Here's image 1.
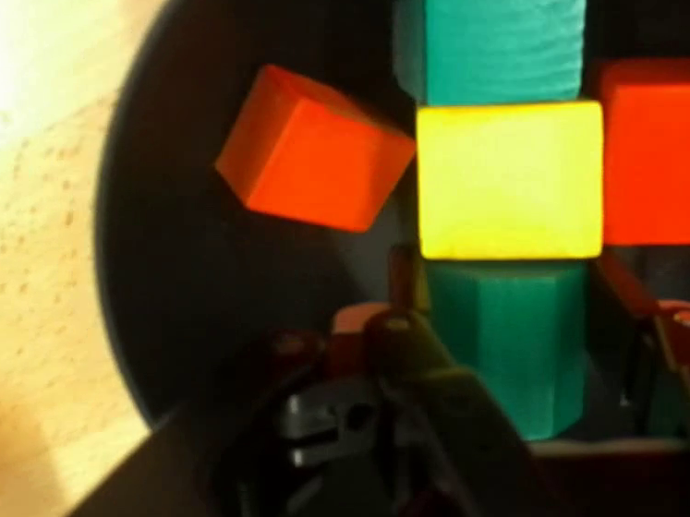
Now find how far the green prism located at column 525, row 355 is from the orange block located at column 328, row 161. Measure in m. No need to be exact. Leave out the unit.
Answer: 0.06
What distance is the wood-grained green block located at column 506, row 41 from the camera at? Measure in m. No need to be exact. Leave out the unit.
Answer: 0.13
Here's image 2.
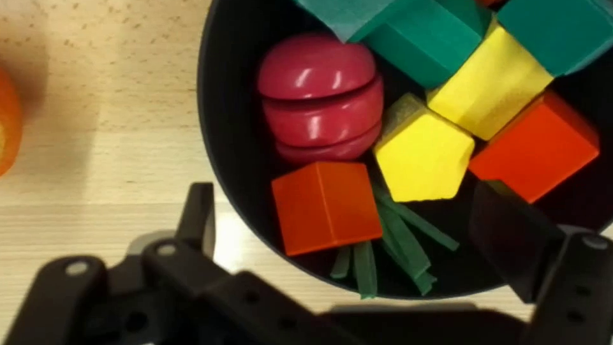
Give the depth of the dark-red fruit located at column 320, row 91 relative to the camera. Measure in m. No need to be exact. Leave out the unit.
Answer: 0.18
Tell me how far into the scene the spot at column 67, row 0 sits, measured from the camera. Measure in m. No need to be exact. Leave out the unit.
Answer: 0.22
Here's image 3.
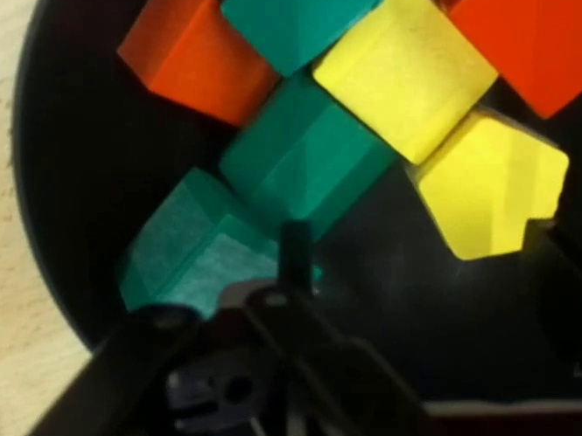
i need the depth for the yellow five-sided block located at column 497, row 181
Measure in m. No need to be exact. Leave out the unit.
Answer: 0.18
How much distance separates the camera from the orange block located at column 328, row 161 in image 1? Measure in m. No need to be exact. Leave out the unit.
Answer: 0.15
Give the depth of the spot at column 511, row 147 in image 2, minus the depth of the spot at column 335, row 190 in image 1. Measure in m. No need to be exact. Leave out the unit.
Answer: 0.05
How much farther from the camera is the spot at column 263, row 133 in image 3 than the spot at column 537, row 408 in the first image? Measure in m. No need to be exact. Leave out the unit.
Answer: 0.04
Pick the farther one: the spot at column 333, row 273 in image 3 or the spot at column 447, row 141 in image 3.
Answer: spot at column 333, row 273 in image 3
